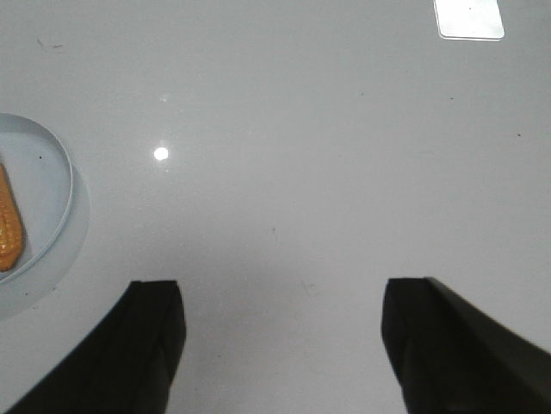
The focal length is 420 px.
**How far from the camera would you say the plate at 42,185 is in inches?**
Roughly 16.3 in

**Checking: how far is the spot at pixel 463,211 from my camera right now in inches?**
Roughly 16.2 in

**How far off is the spot at pixel 437,20 from whoever took this picture in inches?**
Roughly 20.3 in

